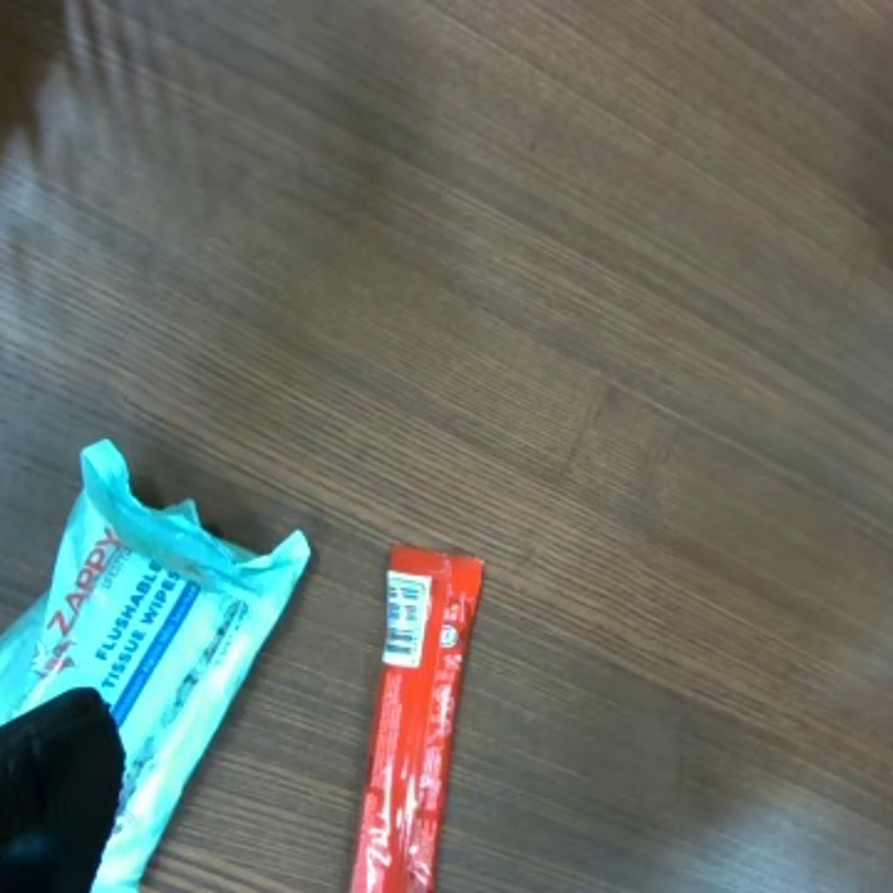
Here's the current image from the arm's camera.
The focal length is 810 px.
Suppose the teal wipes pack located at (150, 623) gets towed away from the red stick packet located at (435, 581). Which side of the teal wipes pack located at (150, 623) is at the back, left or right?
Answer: right
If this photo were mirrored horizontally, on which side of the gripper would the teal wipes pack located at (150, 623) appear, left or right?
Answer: right
